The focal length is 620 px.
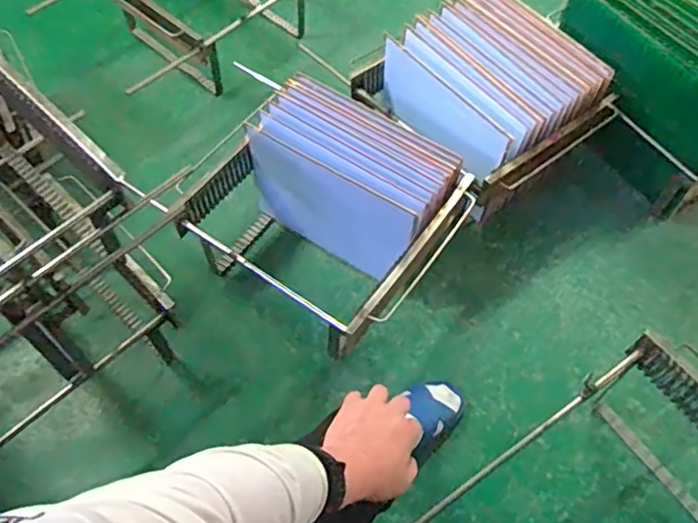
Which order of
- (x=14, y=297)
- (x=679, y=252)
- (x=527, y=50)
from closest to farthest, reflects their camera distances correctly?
1. (x=14, y=297)
2. (x=527, y=50)
3. (x=679, y=252)

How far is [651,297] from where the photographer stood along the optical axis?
1.459m

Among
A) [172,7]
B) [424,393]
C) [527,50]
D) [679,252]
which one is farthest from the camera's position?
[172,7]

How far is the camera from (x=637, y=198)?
154.4 centimetres

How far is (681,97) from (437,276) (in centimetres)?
66.9

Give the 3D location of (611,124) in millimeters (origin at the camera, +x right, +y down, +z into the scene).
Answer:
(640, -334, 1515)

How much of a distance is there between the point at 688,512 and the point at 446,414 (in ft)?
1.639

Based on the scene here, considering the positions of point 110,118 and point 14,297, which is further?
point 110,118

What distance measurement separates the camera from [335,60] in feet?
6.005

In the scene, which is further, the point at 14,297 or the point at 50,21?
the point at 50,21

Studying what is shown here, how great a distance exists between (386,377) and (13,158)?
87.5 centimetres

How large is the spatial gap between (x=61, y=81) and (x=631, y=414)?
1.752 m

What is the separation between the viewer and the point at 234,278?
1.408 metres

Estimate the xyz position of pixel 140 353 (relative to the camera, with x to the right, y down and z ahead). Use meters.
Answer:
(-0.429, 0.189, 1.266)

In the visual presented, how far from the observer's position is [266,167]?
1369mm

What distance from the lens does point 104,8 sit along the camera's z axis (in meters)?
1.804

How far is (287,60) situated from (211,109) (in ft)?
0.837

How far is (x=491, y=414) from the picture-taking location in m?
1.265

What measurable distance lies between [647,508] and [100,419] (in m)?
1.090

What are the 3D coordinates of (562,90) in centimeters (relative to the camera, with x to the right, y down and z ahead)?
(46.1, -36.8, 133.5)

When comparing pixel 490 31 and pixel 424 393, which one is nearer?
pixel 424 393

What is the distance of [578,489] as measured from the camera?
47.67 inches

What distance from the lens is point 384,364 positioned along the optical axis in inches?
52.17
